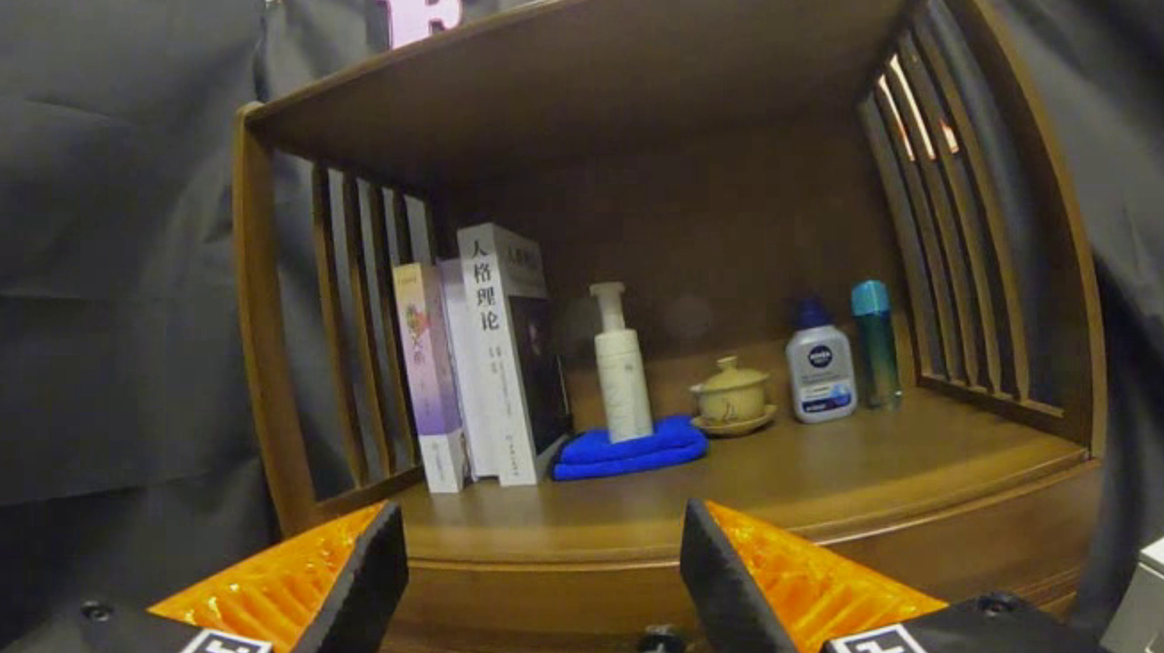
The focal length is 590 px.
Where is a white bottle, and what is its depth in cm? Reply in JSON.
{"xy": [613, 347], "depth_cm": 55.6}
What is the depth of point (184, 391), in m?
0.837
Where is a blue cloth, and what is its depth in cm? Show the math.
Location: (597, 457)
Edge pixels: (555, 462), (703, 435)
Apparent span = sqrt((703 - 555)^2 + (462 - 435)^2) = 150 px
Actual span ≈ 13.2 cm
Distance from the camera = focal length * actual span / apparent span = 590 * 13.2 / 150 = 51.9 cm
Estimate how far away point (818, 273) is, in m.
0.600
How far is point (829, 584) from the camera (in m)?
0.092
